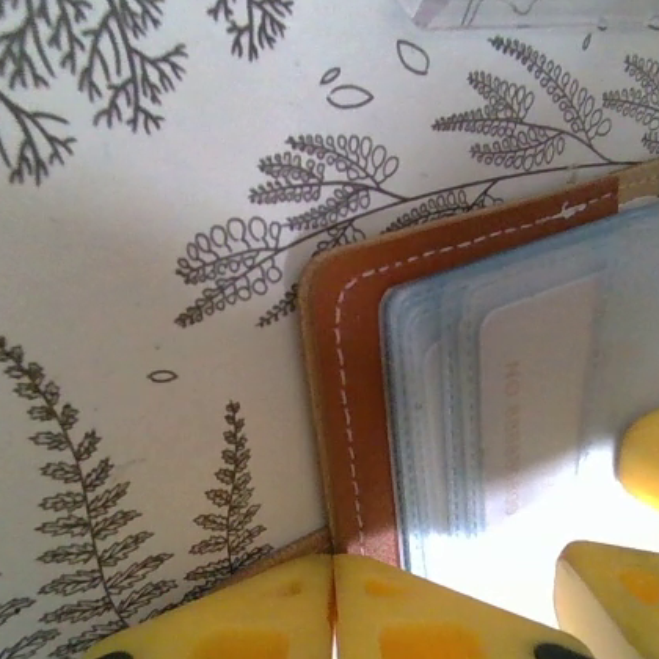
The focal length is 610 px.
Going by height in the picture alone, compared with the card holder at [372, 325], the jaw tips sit lower.
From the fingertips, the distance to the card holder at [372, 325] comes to 42 mm.
